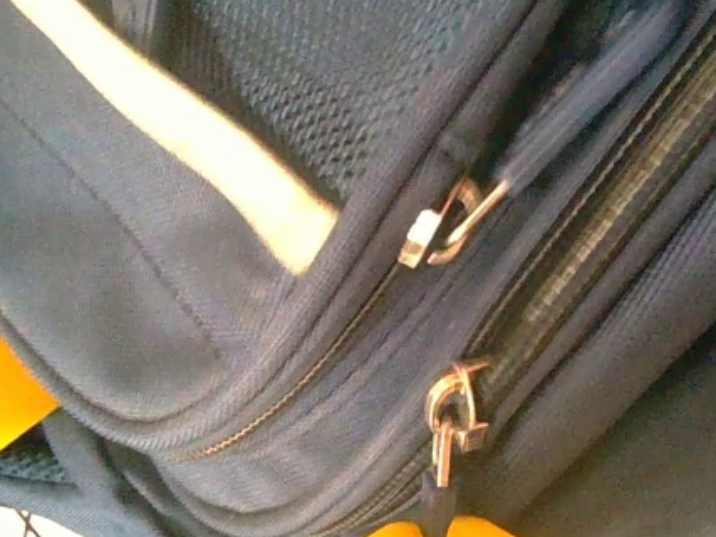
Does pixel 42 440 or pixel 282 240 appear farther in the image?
pixel 42 440

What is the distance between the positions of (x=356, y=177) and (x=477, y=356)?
1.12 inches

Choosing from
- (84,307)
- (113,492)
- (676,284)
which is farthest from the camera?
(113,492)

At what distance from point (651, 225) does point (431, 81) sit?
0.102ft

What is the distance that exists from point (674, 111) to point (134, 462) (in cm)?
13.3

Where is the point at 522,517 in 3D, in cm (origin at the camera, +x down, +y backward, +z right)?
(3.8, -9.6, 2.5)

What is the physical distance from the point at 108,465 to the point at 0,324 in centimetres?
4.0

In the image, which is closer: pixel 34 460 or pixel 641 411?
pixel 641 411

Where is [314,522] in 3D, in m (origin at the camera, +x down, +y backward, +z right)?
(0.041, -0.105, -0.007)

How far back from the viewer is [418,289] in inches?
3.48

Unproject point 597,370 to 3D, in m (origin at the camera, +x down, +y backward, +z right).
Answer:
(0.013, -0.082, 0.031)

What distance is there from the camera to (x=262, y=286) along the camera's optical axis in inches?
3.75

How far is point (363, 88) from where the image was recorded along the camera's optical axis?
0.288ft

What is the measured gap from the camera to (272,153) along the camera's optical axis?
0.315ft

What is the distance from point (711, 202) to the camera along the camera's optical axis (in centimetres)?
7.3

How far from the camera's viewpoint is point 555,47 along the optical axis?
3.10 inches

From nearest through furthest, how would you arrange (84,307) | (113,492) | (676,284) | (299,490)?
(676,284)
(299,490)
(84,307)
(113,492)

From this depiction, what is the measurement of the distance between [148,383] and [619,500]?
0.255ft

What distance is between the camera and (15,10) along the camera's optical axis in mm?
139

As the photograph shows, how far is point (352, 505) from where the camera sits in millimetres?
100

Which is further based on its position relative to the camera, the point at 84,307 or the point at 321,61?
the point at 84,307

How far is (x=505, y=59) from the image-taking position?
0.253 feet

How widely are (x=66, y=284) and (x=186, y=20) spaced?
0.179 ft
